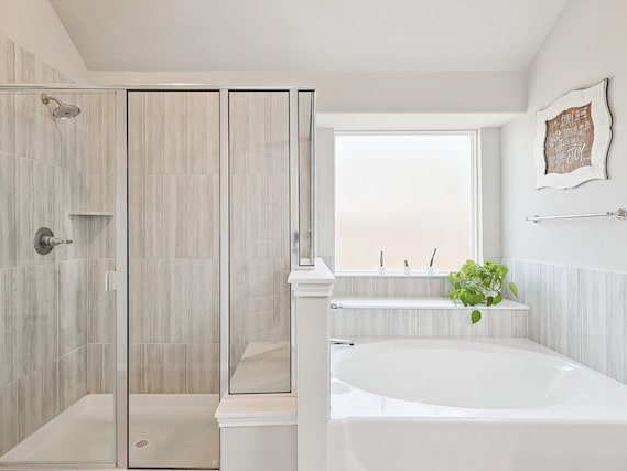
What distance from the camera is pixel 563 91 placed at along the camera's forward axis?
2476 millimetres

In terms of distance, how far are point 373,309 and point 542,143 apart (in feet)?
4.59

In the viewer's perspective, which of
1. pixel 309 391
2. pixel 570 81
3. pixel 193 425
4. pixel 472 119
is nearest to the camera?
pixel 309 391

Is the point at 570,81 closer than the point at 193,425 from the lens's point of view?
No

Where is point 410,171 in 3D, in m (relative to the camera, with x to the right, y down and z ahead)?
(0.71, -0.47, 3.30)

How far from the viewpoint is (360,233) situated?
3277mm

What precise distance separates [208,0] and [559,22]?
1953 millimetres

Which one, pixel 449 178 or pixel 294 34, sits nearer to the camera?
pixel 294 34

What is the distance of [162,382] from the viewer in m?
1.97

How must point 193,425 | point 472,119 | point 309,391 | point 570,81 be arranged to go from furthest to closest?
1. point 472,119
2. point 570,81
3. point 193,425
4. point 309,391

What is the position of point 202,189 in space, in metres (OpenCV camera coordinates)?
(-0.48, -0.20, 1.91)

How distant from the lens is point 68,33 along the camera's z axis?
2.55 m

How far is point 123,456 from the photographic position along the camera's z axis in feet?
6.12

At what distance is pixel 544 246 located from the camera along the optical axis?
8.77 feet

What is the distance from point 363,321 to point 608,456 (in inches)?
54.9

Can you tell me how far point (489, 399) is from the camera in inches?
98.5

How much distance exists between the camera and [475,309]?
279 cm

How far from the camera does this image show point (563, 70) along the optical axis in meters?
2.48

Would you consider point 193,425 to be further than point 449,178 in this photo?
No

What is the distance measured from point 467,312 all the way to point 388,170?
1.15 meters

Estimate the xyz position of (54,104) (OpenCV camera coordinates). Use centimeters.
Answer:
(-117, -59, 197)

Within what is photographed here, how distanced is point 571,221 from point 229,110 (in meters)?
1.85

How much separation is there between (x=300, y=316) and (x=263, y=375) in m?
0.46
